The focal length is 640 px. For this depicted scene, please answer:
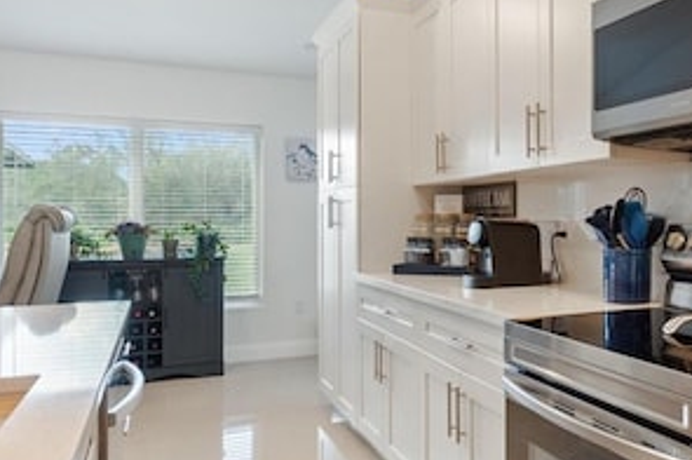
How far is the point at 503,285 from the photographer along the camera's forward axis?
252cm

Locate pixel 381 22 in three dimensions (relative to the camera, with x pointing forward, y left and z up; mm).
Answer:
(3405, -214, 1097)

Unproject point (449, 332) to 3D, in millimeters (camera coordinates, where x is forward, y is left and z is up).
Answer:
(2225, -376, -358)

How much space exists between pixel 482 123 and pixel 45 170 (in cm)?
406

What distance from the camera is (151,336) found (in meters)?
5.21

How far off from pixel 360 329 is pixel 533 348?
1.86 m

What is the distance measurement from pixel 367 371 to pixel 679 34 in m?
2.29

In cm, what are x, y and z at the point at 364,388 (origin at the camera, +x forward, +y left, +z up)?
(330, -13, -80)

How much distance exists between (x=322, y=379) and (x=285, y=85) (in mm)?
2794

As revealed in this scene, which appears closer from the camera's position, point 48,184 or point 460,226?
point 460,226

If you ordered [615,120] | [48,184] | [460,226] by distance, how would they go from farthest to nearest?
[48,184] > [460,226] > [615,120]

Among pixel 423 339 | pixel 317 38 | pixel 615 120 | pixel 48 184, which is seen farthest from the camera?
pixel 48 184

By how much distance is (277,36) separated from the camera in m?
5.03

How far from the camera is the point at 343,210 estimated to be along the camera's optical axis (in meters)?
3.72

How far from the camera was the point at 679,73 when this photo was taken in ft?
4.69

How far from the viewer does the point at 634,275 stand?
188 cm

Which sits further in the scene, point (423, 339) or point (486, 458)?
point (423, 339)

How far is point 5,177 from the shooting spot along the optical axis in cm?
550

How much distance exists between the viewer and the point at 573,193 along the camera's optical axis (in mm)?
2484

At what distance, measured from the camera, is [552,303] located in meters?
2.01

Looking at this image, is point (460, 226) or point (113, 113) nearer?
point (460, 226)

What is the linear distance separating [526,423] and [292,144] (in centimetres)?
458

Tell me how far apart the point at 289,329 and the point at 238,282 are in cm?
60
